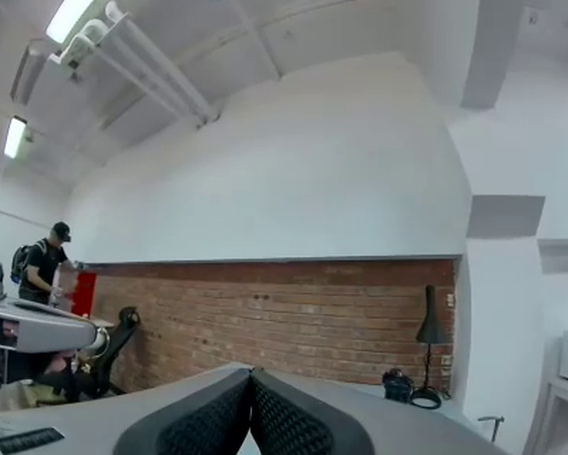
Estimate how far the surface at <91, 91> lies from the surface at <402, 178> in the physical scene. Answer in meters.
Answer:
2.982 m
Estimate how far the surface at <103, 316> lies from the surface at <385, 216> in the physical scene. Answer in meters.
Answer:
2.891 m
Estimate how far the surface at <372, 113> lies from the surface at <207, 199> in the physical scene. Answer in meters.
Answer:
1.291 m
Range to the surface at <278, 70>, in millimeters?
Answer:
1763 mm
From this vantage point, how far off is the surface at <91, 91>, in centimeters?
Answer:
165.6 cm
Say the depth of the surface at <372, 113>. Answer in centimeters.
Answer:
133.8 cm
